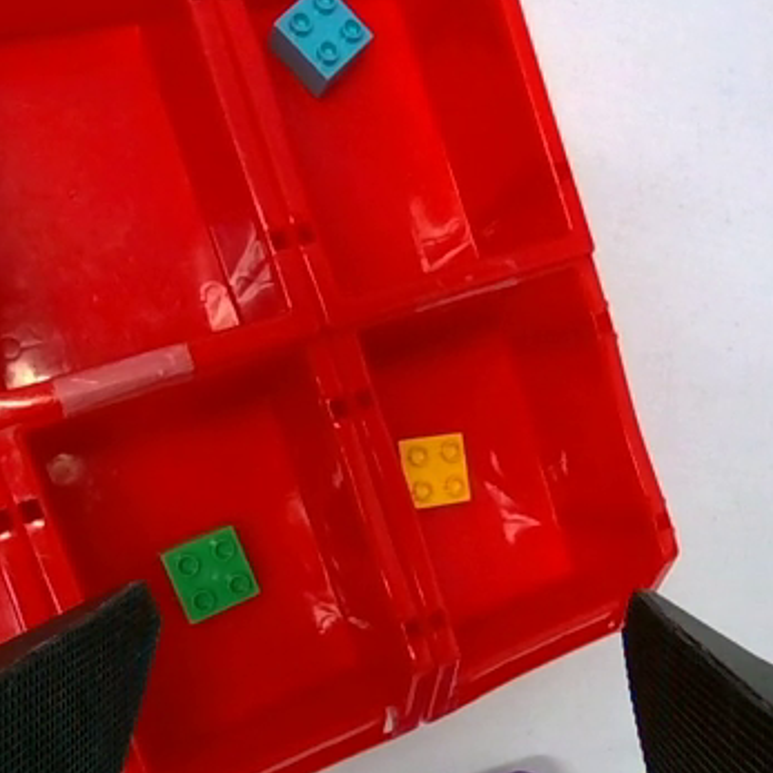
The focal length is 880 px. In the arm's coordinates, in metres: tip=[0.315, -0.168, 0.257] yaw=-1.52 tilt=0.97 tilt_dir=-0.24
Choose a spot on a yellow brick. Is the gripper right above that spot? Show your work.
Yellow brick: pixel (435, 462)
Going straight down, the gripper lands at: (201, 551)
Gap right in the image: about 0.102 m
Gap up in the image: about 0.040 m
Image right, in the arm's axes = (cos(yaw), sin(yaw)) = (cos(-1.52), sin(-1.52)) = (0.051, -0.999)
Image up, in the arm's axes = (-sin(yaw), cos(yaw)) = (0.999, 0.051)
Move = gap right * image right + gap up * image up = 0.102 * (0.051, -0.999) + 0.040 * (0.999, 0.051) = (0.045, -0.100) m
Goal = tip + move = (0.315, -0.168) + (0.045, -0.100) = (0.360, -0.268) m
Length of the move = sqrt(0.045^2 + (-0.100)^2) = 0.110 m
Lined up (within 0.02 m)? 0.110 >= 0.02, so no
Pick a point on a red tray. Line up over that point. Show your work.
Red tray: pixel (79, 299)
Going straight down, the gripper lands at: (201, 551)
Gap right in the image: about -0.049 m
Gap up in the image: about 0.103 m
Image right, in the arm's axes = (cos(yaw), sin(yaw)) = (cos(-1.52), sin(-1.52)) = (0.051, -0.999)
Image up, in the arm's axes = (-sin(yaw), cos(yaw)) = (0.999, 0.051)
Move = gap right * image right + gap up * image up = -0.049 * (0.051, -0.999) + 0.103 * (0.999, 0.051) = (0.100, 0.054) m
Goal = tip + move = (0.315, -0.168) + (0.100, 0.054) = (0.415, -0.114) m
Length of the move = sqrt(0.100^2 + 0.054^2) = 0.114 m
Lined up already (within 0.02 m)? 0.114 >= 0.02, so no
